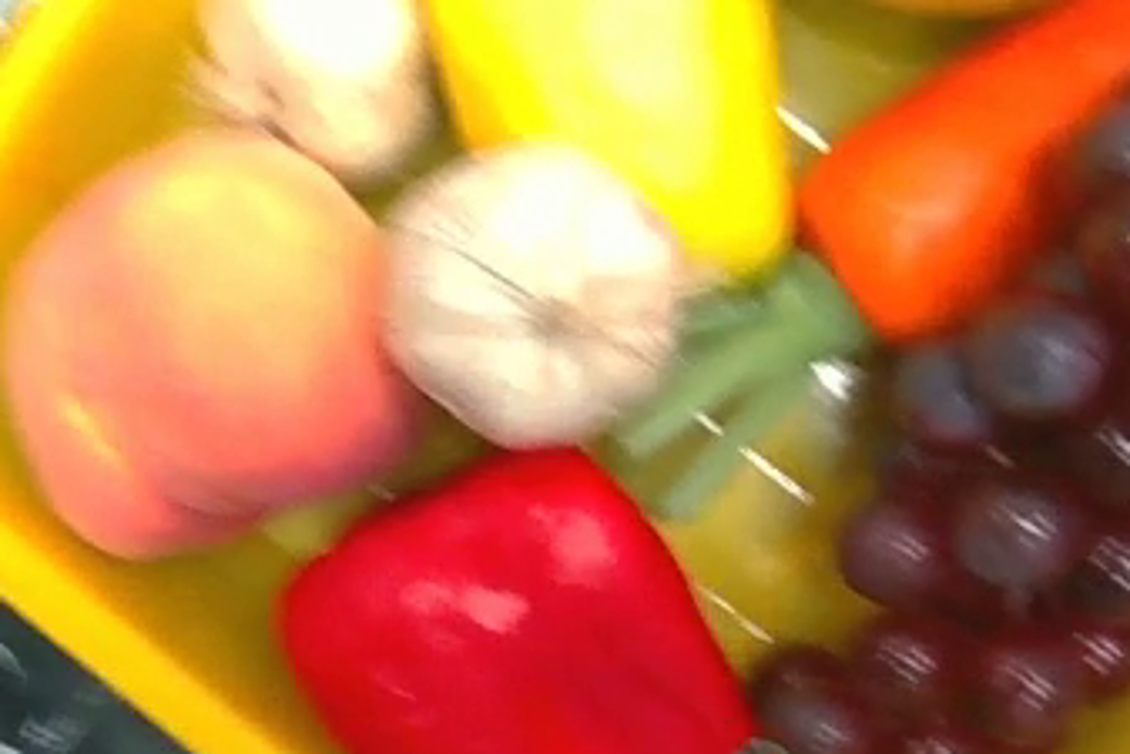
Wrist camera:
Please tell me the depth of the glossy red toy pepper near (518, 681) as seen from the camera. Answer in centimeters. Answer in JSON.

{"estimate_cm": 24.9}

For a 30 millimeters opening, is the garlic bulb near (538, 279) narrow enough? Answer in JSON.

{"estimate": false}

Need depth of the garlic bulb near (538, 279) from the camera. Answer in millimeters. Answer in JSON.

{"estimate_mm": 230}

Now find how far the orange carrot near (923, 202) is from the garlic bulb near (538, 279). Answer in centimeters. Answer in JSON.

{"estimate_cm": 7.5}

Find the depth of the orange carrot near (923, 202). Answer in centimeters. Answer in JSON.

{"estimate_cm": 25.1}

